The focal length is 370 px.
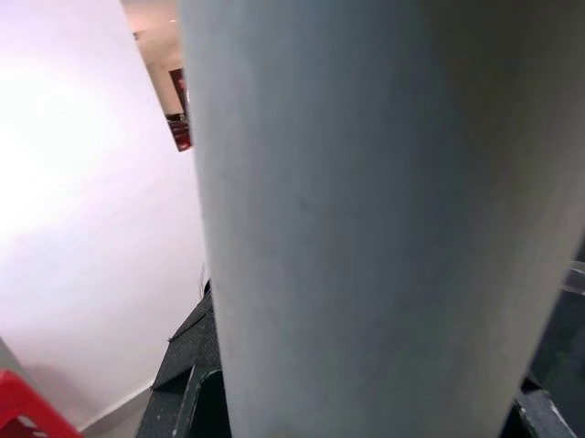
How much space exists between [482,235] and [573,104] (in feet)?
0.062

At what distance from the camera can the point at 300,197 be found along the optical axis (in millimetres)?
48

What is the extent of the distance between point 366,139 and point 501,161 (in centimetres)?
1.7

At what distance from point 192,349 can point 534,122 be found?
0.065 m

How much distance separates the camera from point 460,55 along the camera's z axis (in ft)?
0.136

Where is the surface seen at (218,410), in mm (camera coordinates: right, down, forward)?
(-13, 34, 64)

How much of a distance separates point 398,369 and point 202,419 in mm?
33

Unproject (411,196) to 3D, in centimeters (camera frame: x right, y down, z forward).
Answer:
(1.5, -0.2, 4.5)

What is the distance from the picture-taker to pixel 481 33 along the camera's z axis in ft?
0.134

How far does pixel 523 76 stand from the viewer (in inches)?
1.67

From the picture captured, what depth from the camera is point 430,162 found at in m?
0.044

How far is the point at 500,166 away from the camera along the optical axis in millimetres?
45

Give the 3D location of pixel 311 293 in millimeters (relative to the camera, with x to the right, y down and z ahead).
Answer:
(3, 11, 51)

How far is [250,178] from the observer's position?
0.051m

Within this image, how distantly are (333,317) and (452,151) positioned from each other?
27 millimetres

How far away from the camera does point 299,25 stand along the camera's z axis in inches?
1.70

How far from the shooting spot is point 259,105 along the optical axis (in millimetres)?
47

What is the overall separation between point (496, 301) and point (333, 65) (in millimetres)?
39
